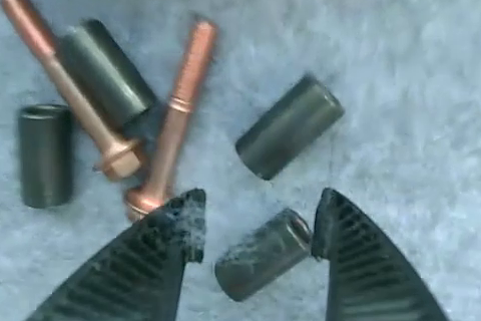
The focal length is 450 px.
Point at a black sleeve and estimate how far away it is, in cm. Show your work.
Pixel: (263, 253)
Edge pixels: (219, 284), (307, 225)
Size in pixels = √((307 - 219)² + (284 - 225)²) = 106 px
Physical size ≈ 3.7 cm
Depth = focal length × physical size / size in pixels = 450 × 3.7 / 106 = 15.7 cm
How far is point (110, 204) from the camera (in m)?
0.173
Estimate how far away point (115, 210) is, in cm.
17.3
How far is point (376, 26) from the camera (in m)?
0.143
